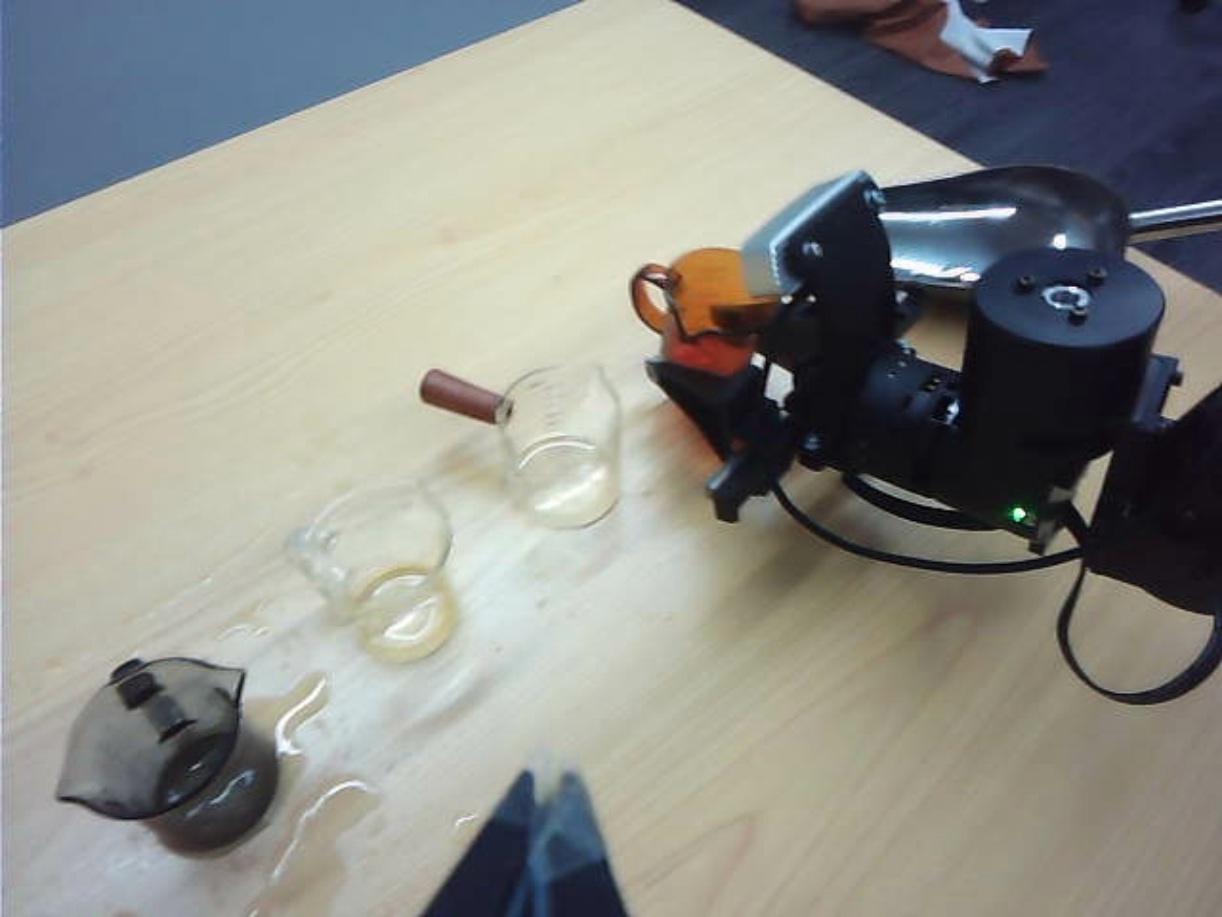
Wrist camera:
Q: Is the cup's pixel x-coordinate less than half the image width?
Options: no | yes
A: yes
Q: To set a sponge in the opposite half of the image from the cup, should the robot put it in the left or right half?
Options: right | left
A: right
